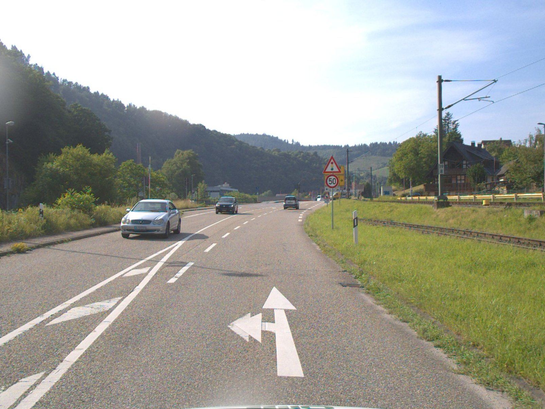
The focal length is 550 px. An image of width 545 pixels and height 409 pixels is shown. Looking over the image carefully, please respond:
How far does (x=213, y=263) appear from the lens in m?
12.0

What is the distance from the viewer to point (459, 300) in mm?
7181

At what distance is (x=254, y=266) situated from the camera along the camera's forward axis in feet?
38.3

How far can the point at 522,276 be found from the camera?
8484 millimetres

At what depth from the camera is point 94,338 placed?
563 centimetres

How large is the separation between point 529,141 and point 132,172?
5077 centimetres

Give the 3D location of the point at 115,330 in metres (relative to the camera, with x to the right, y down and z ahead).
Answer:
(-1.70, 1.30, 5.96)

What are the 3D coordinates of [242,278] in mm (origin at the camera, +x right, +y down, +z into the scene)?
(-555, 1286, 10004)

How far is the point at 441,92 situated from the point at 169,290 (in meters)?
29.2

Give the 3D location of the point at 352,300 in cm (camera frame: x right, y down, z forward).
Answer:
(118, 135, 819)

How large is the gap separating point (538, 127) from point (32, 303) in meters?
58.9

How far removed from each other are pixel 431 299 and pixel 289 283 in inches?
115

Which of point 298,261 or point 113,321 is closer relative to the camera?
point 113,321

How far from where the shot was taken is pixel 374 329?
6344 millimetres

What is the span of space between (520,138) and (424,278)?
182 ft

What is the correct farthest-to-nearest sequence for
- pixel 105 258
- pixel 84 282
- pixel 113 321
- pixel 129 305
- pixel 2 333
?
pixel 105 258 → pixel 84 282 → pixel 129 305 → pixel 113 321 → pixel 2 333

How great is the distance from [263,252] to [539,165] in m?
44.6

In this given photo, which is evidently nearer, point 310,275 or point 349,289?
point 349,289

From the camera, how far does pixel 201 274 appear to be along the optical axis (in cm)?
1049

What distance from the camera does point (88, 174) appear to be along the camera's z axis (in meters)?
60.2

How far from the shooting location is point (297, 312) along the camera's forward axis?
23.6ft

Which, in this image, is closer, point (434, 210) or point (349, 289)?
point (349, 289)

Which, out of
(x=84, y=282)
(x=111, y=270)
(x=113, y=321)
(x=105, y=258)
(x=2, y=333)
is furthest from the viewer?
(x=105, y=258)
